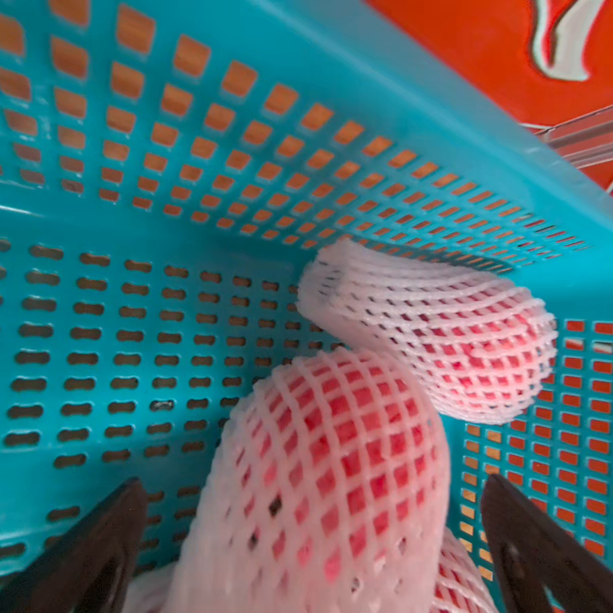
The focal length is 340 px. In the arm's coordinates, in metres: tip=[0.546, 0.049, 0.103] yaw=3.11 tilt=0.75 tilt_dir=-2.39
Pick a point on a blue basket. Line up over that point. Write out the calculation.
Blue basket: pixel (106, 167)
Spot straight below the gripper: (268, 454)
Offset right in the image: about -0.052 m
Offset up in the image: about 0.088 m
Image right, in the arm's axes = (cos(yaw), sin(yaw)) = (cos(3.11), sin(3.11)) = (-1.000, 0.032)
Image up, in the arm's axes = (-sin(yaw), cos(yaw)) = (-0.032, -1.000)
Move = offset right * image right + offset up * image up = -0.052 * (-1.000, 0.032) + 0.088 * (-0.032, -1.000) = (0.049, -0.090) m
Goal = tip + move = (0.546, 0.049) + (0.049, -0.090) = (0.595, -0.041) m
Length of the move = sqrt(0.049^2 + (-0.090)^2) = 0.102 m
Already lined up (within 0.02 m)? 0.102 >= 0.02, so no
